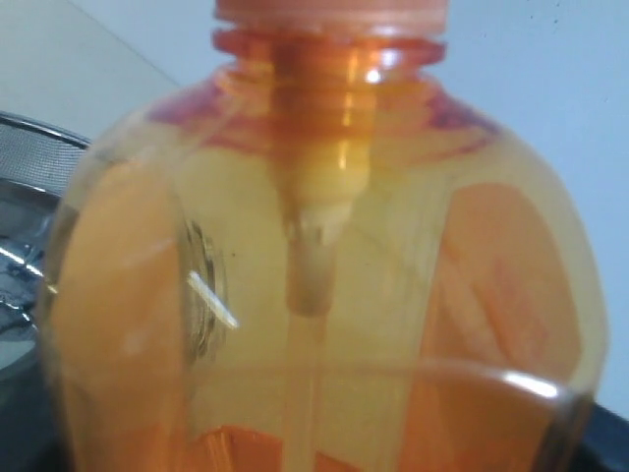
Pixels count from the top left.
For this image, determine the depth of point (550,163). Report lengths in inches.
Around 17.5 inches.
Not the pixel distance, the real one: how far is point (121,36) from point (24,219) (inches)?
Around 21.2 inches.
What's the depth of point (28,189) in this frame (inches)?
Around 9.5 inches.
Looking at this photo, what's the depth of point (121,36) (inches)?
Around 27.2 inches.
